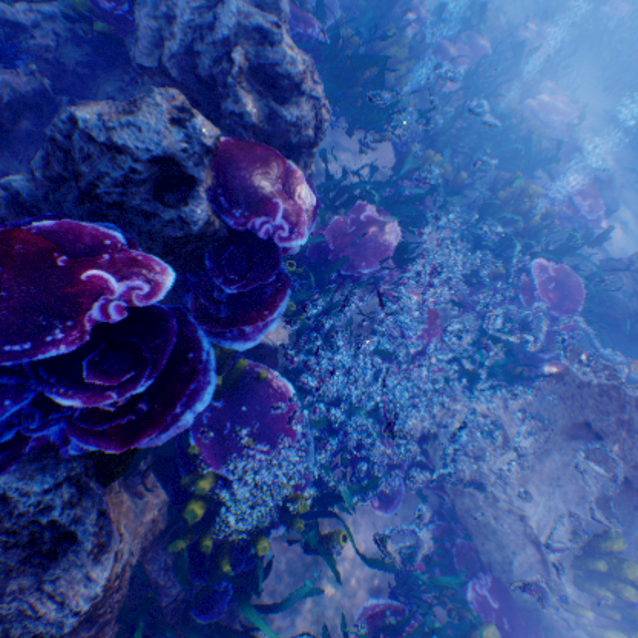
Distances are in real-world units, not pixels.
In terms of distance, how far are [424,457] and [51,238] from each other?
5.05m

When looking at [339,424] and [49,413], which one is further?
[339,424]

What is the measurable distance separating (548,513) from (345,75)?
626 cm

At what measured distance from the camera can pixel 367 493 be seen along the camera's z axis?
18.0 feet

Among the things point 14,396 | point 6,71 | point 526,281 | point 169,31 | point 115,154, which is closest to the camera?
point 14,396

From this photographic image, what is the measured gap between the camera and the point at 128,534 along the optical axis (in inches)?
128

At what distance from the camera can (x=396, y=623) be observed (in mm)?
4829

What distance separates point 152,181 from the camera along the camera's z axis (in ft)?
9.37

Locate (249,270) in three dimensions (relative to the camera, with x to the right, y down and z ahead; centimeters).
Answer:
(-48, -35, 347)

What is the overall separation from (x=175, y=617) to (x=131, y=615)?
0.40 m

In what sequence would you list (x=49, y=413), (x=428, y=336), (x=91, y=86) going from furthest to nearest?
(x=428, y=336)
(x=91, y=86)
(x=49, y=413)

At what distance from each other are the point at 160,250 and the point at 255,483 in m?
2.40

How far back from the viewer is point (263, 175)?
3605mm

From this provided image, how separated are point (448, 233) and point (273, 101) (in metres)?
4.99

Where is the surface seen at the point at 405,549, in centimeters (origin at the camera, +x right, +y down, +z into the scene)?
(107, 276, 609)

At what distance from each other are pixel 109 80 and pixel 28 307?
3.88 meters

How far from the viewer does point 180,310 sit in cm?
287

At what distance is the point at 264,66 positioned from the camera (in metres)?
3.92

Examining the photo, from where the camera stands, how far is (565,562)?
5510 mm

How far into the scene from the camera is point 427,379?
6.60 meters

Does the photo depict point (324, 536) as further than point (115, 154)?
Yes

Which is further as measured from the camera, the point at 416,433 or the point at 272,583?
the point at 416,433

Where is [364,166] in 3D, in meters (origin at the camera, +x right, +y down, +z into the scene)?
(0.71, -2.37, 7.37)
